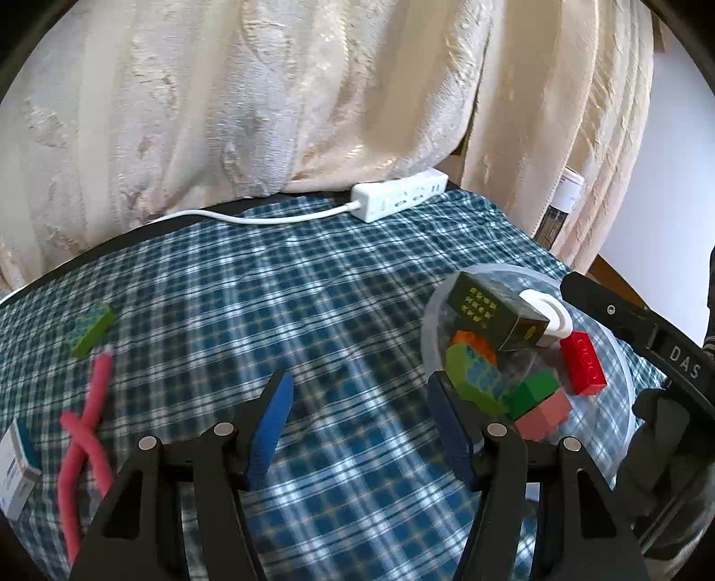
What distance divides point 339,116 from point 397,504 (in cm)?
43.9

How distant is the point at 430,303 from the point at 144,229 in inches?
15.18

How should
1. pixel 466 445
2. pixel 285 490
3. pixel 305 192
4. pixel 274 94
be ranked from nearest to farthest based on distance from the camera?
pixel 466 445, pixel 285 490, pixel 274 94, pixel 305 192

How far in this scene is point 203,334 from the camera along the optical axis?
0.200 metres

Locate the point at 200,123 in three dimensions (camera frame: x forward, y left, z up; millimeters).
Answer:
(213, 170, 194)

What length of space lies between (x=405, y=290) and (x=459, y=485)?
0.176 metres

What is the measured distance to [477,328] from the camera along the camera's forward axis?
0.190m

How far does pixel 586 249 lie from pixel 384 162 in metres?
1.304

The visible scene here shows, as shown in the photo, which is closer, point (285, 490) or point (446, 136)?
point (285, 490)

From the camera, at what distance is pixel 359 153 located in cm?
34.6

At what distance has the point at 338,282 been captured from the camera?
0.839 feet

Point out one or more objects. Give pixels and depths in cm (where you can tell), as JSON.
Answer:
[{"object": "white box", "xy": [16, 469]}, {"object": "clear bowl", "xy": [621, 358]}, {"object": "pink foam rod", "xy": [85, 429]}, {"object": "white lid", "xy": [554, 319], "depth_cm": 22.0}, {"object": "green brick", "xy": [92, 328]}, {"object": "dark green box", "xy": [496, 312], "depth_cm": 17.7}]

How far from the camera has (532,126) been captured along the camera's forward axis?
361mm

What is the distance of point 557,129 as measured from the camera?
1.080ft

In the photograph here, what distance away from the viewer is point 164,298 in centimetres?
22.0

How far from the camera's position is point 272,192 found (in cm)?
34.0

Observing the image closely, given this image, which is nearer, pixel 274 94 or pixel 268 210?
pixel 274 94

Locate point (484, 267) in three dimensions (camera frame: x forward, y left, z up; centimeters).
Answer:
(24.1, -12.0, 3.3)
